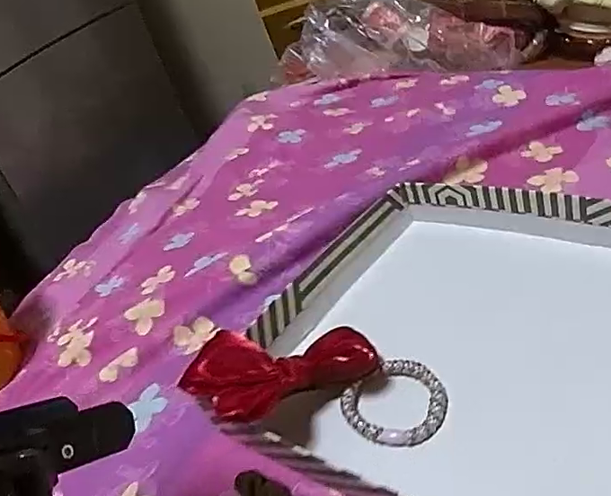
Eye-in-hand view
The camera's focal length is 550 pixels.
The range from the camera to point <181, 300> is 45.8 centimeters.
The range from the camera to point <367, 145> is 62.4 centimeters.
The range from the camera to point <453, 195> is 39.0 centimeters.
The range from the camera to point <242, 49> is 165.2 centimeters.
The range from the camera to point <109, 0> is 129.9 centimeters.
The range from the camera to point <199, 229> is 60.4 centimeters.
